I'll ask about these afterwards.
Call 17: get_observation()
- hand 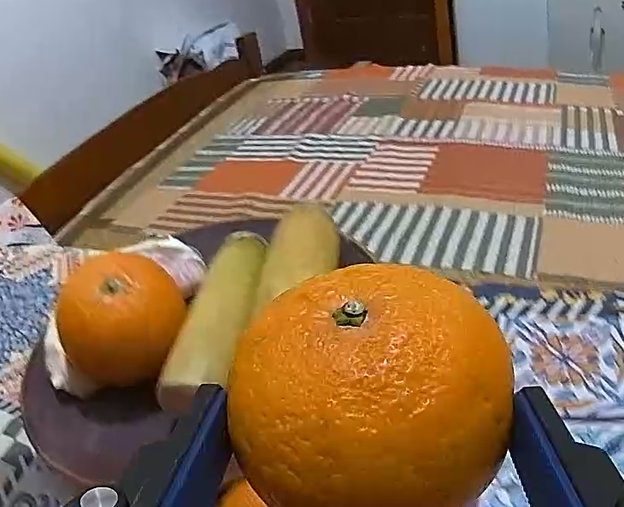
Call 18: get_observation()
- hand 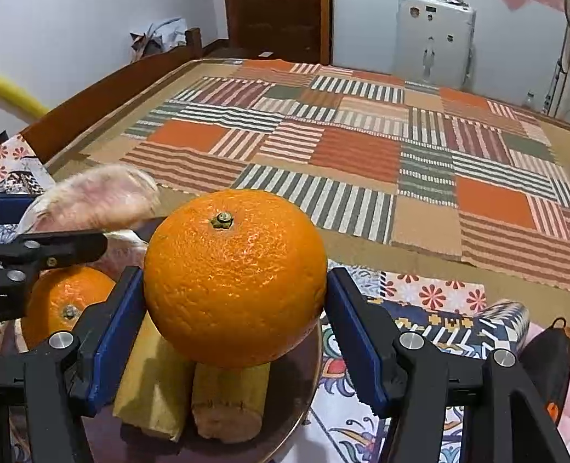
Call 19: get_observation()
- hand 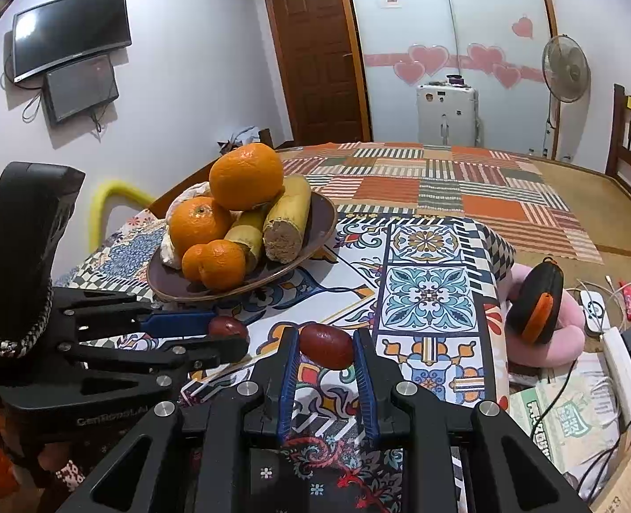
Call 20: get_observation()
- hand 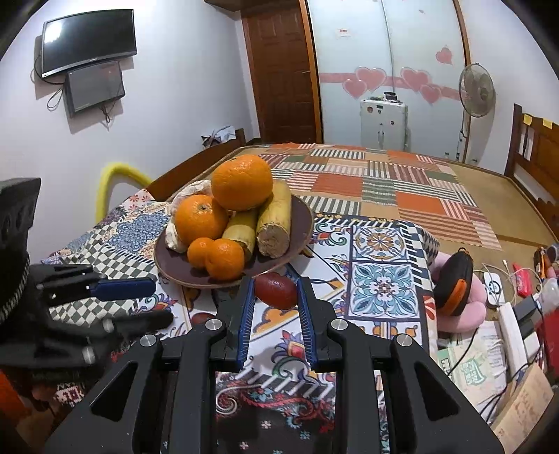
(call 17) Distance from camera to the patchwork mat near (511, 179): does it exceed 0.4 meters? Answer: Yes.
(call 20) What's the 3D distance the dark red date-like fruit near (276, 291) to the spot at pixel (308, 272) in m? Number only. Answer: 0.103
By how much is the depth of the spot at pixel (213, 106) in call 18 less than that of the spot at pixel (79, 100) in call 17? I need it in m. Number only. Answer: 0.738
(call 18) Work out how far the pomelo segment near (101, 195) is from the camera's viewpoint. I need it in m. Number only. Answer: 0.162
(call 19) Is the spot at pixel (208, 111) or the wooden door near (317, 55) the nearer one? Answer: spot at pixel (208, 111)
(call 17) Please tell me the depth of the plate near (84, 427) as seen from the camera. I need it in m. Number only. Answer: 0.222
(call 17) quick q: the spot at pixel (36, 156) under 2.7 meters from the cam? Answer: Yes.
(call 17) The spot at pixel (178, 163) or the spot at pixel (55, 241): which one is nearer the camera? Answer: spot at pixel (55, 241)
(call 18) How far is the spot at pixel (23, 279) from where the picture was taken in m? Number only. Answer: 0.096
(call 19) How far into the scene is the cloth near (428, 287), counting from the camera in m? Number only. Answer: 0.185
